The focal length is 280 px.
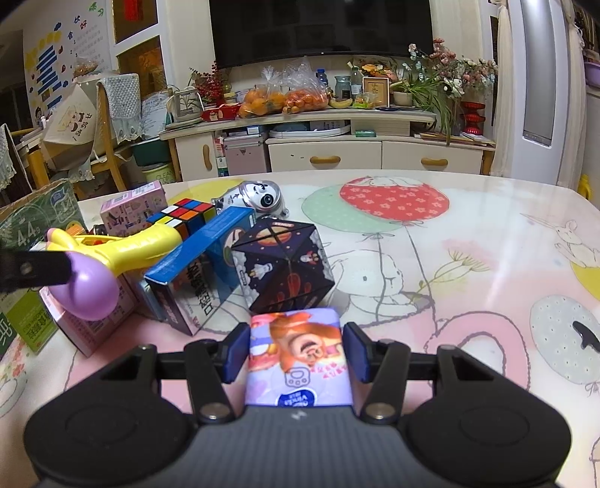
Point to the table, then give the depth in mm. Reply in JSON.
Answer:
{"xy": [469, 263], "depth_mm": 209}

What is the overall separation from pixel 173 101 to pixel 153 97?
0.850 ft

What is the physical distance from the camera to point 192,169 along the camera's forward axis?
1.349m

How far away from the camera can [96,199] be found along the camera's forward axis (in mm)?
471

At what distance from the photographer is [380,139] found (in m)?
1.135

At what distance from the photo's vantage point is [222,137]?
122.0 cm

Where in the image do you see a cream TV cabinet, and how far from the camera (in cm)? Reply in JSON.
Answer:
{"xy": [375, 150], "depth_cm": 116.3}

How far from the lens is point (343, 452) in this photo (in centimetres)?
4.6

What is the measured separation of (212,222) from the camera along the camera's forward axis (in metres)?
0.210

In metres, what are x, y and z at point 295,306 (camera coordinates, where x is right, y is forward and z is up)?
(-0.003, 0.172, -0.028)

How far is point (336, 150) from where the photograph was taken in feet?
3.901

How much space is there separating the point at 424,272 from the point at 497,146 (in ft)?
4.346

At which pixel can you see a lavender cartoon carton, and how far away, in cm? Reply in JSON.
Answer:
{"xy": [298, 353], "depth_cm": 10.9}

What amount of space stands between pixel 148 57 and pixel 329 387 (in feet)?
6.528

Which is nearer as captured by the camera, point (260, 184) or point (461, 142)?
point (260, 184)

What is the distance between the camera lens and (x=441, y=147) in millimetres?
1103

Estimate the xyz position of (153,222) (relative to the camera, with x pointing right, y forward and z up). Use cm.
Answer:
(-12.9, 21.9, 3.5)

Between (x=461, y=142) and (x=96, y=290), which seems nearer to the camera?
(x=96, y=290)

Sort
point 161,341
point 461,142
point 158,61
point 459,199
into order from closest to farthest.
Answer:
1. point 161,341
2. point 459,199
3. point 461,142
4. point 158,61

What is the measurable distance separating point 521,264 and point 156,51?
77.56 inches
